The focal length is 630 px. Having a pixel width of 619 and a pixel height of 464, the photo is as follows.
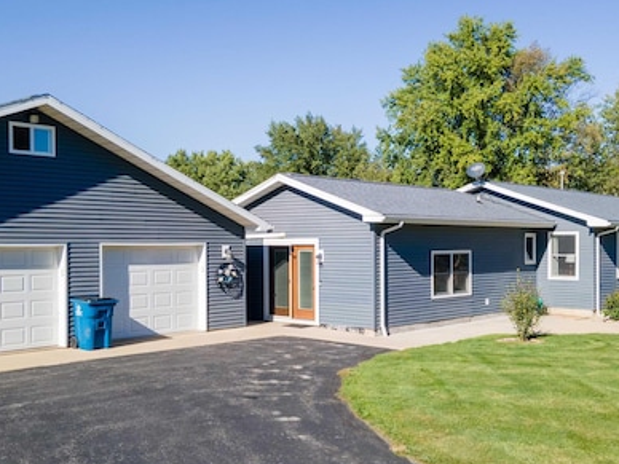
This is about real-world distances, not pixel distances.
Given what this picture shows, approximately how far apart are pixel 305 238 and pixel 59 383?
8.44 meters

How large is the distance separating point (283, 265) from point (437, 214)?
4.85 m

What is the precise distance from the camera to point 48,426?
8.39 metres

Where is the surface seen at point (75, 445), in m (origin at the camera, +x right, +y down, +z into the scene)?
(-2.73, 2.52, 7.58)

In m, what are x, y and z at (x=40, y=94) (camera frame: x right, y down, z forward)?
(-5.59, -2.86, 13.80)

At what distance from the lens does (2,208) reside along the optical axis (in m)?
13.5

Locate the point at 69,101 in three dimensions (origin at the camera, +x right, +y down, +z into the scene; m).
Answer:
(-5.23, -2.86, 14.38)

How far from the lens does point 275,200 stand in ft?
62.2

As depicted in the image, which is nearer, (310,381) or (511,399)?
(511,399)

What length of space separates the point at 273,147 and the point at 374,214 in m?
40.9

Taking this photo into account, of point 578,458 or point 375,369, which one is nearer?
point 578,458

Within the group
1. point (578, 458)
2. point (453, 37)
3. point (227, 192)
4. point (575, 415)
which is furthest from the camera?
point (227, 192)

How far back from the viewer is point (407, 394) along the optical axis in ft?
31.1

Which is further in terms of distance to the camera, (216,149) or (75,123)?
(216,149)

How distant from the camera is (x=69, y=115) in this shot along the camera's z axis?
14187mm

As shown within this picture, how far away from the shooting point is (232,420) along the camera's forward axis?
846cm

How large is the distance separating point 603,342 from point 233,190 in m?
38.8

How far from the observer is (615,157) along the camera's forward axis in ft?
161

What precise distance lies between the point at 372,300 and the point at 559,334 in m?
4.94

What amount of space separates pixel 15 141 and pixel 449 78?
29448mm

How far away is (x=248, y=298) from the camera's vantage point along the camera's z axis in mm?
19635

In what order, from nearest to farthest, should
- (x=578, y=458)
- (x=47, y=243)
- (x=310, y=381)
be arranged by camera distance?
1. (x=578, y=458)
2. (x=310, y=381)
3. (x=47, y=243)

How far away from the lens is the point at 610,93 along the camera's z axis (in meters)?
54.4
